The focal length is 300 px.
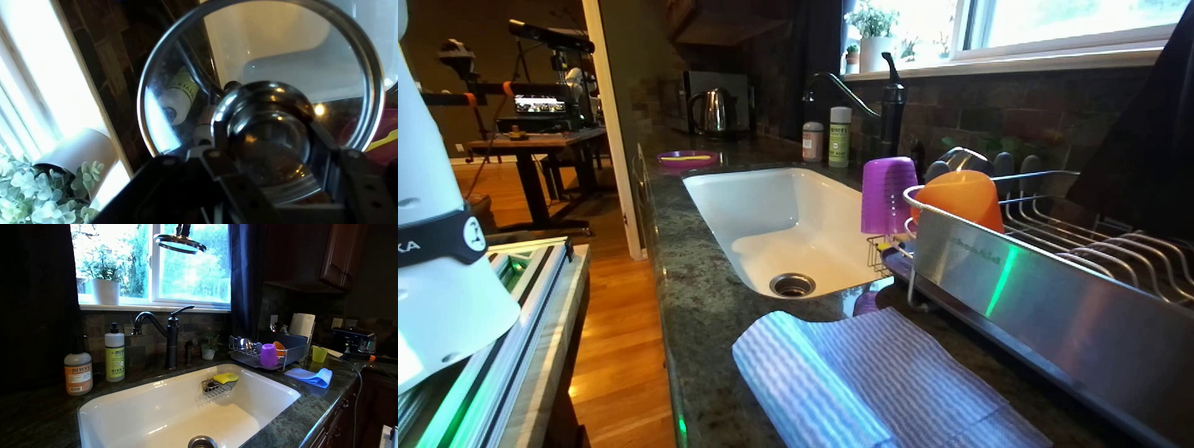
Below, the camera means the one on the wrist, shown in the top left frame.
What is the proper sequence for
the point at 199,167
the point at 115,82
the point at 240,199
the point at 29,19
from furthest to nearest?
the point at 115,82 → the point at 29,19 → the point at 199,167 → the point at 240,199

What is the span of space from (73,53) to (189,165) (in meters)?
0.381

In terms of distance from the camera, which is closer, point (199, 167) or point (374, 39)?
point (199, 167)

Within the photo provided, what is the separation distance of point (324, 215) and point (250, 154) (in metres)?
0.068

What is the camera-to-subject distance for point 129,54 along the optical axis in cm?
60.6

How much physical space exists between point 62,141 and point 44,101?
0.076 meters

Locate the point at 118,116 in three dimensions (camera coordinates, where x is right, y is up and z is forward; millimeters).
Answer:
(-142, -7, 530)

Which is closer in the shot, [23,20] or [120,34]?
[23,20]

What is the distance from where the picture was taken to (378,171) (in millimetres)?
117

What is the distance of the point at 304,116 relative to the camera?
164mm

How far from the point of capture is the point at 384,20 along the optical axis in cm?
63.3

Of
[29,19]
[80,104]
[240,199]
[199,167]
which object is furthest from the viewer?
[80,104]

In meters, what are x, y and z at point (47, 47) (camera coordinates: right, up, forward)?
(-0.223, 0.096, 0.446)

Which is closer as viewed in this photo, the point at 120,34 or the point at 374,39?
the point at 120,34

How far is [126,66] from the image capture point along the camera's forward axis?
589 mm

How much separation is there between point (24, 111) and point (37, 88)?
4.6cm

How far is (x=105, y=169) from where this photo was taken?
0.470 meters

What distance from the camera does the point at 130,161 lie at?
0.544 metres

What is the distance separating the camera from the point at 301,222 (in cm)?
8.9

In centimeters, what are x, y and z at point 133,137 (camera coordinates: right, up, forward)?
(-12.4, -4.9, 56.6)

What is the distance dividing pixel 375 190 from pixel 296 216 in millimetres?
27

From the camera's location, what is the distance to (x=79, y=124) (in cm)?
50.4

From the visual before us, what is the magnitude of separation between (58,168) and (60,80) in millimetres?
136
